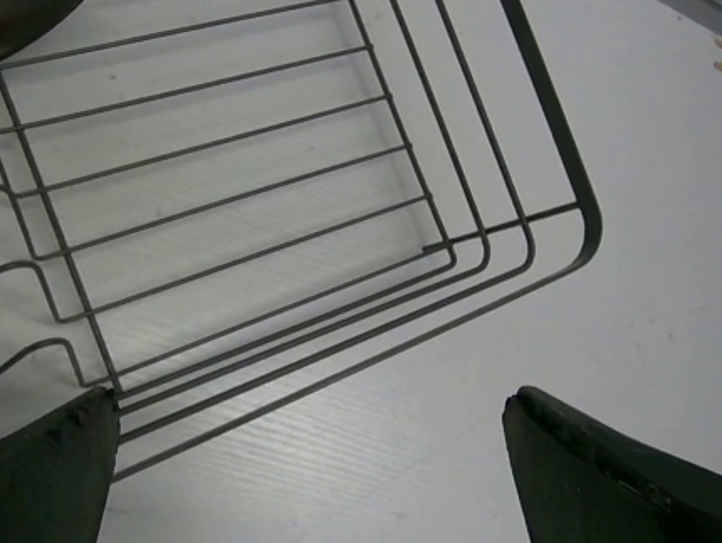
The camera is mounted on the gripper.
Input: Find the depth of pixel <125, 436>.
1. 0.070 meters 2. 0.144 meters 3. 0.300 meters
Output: 3. 0.300 meters
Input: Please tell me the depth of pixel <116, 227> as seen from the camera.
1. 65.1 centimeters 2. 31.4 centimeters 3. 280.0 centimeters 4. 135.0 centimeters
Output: 2. 31.4 centimeters
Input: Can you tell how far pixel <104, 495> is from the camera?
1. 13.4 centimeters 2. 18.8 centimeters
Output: 1. 13.4 centimeters
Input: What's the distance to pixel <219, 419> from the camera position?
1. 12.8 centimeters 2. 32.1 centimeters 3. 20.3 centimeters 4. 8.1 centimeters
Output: 2. 32.1 centimeters
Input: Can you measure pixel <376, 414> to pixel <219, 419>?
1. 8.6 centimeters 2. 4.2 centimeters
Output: 1. 8.6 centimeters
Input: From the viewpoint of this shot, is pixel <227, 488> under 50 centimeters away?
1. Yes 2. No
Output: 1. Yes
